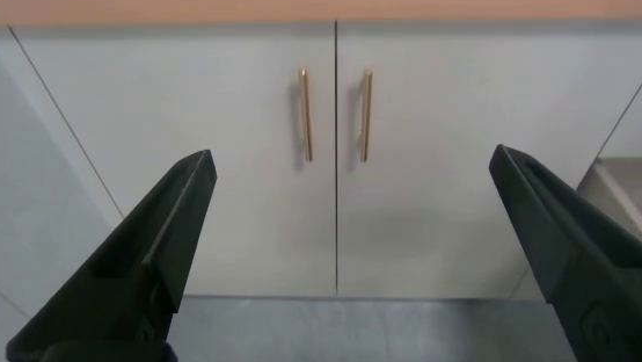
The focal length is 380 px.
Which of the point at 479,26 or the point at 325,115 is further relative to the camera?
the point at 325,115

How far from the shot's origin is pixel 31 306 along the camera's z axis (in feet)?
1.676

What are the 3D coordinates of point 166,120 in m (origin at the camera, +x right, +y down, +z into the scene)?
(-0.199, -0.079, 0.488)

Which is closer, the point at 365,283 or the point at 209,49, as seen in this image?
the point at 209,49

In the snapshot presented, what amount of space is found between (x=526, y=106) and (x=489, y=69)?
0.082 meters

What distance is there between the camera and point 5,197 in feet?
1.448

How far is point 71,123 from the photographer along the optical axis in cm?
49.7

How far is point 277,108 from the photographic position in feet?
1.544

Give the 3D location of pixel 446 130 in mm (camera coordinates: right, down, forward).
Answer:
(166, -67, 495)

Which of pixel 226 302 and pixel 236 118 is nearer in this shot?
pixel 236 118

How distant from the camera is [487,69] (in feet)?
1.406

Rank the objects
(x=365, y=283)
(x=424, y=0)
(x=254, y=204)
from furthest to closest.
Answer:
(x=365, y=283) > (x=254, y=204) > (x=424, y=0)

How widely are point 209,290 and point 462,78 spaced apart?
0.638 metres

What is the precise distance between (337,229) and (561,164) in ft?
1.161

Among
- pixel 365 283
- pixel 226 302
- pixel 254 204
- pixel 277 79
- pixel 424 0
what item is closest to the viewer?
pixel 424 0

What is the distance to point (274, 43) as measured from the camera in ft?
1.345

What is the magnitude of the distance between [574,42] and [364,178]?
30.1cm

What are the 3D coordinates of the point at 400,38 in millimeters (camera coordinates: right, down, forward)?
(86, -154, 403)

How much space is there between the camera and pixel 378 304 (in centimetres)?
90.5

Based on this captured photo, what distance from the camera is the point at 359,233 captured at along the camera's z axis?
65.4 centimetres

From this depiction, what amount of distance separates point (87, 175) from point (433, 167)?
52.2cm

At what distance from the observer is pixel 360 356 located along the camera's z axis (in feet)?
2.724

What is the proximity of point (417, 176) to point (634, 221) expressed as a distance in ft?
1.057
